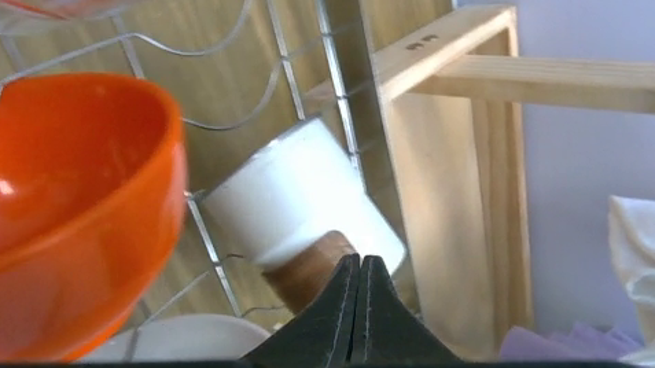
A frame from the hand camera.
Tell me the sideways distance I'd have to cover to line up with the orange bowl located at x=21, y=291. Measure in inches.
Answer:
3.2 inches left
